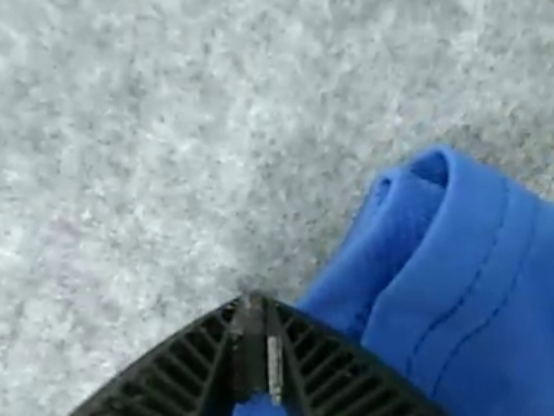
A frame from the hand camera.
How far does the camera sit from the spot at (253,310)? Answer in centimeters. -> I'd say 12.7 centimeters.
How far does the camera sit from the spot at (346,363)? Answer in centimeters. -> I'd say 10.9 centimeters.
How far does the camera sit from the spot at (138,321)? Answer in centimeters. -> I'd say 15.8 centimeters.
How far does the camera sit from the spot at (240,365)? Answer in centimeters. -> I'd say 12.0 centimeters.
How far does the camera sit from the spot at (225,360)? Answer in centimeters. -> I'd say 11.5 centimeters.
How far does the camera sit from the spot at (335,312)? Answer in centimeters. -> I'd say 13.4 centimeters.
